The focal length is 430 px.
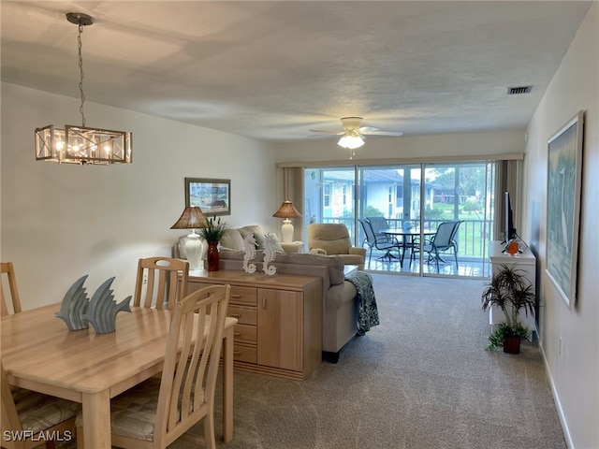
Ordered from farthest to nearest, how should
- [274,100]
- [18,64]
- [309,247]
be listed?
[309,247] → [274,100] → [18,64]

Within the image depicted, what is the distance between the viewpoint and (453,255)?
299 inches

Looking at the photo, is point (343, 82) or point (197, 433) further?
point (343, 82)

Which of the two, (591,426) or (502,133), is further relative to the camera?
(502,133)

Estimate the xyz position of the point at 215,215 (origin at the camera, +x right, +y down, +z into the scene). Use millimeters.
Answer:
(-1248, -133, 6477)

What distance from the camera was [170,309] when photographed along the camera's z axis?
9.36 ft

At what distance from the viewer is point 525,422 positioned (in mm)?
2756

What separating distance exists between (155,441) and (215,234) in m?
2.24

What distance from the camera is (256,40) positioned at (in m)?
2.70

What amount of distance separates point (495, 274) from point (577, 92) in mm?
2082

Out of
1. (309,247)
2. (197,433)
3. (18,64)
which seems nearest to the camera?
(197,433)

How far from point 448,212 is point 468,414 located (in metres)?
5.06

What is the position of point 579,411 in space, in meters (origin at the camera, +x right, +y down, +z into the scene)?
(1.44, 0.96, 2.24)

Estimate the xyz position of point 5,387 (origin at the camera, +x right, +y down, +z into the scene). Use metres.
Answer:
(-1.20, 0.67, 1.77)

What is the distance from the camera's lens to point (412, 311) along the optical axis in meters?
5.29

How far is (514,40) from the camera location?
271 cm

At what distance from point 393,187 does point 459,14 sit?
5523 millimetres

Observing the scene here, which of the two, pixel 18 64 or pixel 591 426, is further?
pixel 18 64

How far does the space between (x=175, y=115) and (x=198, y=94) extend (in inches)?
48.2

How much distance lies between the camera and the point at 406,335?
4.43 m

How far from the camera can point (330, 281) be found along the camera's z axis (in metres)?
3.75

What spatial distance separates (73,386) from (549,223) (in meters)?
3.35

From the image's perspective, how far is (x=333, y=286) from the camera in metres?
3.75
